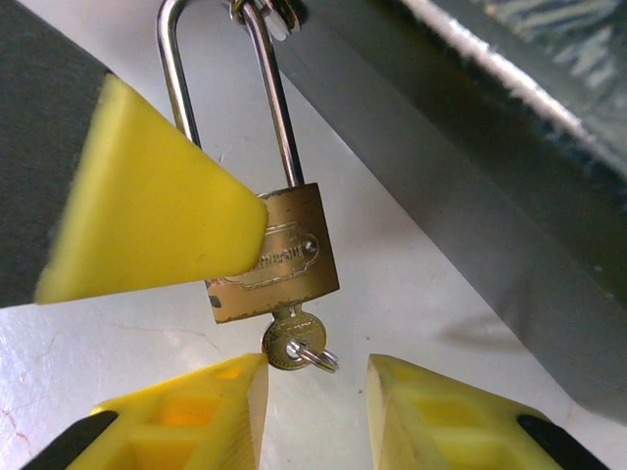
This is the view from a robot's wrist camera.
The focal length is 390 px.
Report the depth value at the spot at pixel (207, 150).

14.7 cm

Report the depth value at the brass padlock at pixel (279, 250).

8.3 cm

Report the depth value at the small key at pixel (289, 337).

8.8 cm

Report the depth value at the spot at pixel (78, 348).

13.9 cm

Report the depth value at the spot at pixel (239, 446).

6.8 cm

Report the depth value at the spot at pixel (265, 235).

8.2 cm

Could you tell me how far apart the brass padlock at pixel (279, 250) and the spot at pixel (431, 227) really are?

4.4 cm

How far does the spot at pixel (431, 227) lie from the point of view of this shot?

10.3 cm

